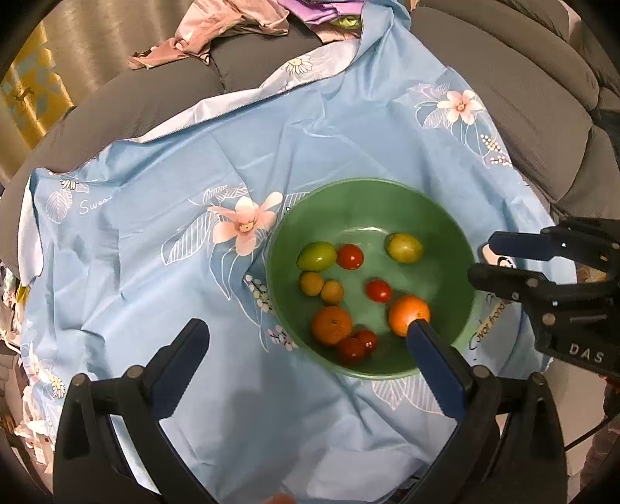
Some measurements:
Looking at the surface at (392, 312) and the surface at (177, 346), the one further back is the surface at (392, 312).
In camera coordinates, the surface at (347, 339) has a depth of 21.7 cm.
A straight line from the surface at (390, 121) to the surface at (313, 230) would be 36.5 cm long.
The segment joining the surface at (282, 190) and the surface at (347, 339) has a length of 20.7 cm.
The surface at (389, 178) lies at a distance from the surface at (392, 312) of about 22.0 cm.
